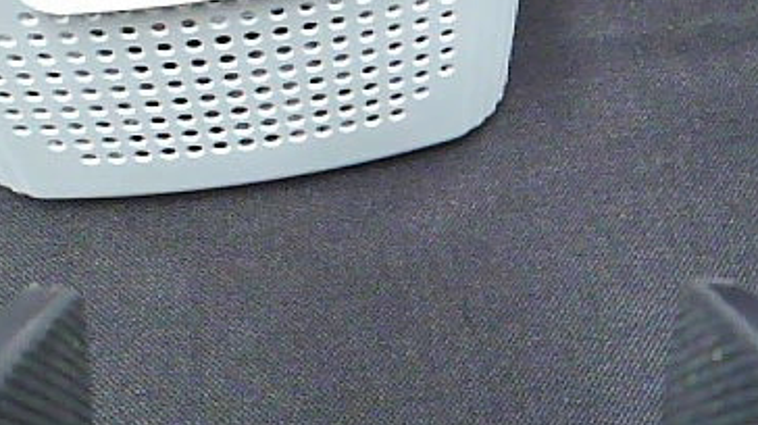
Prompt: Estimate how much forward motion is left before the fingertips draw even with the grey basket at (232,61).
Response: ~250 mm.

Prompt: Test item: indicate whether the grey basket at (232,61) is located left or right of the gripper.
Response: Left.

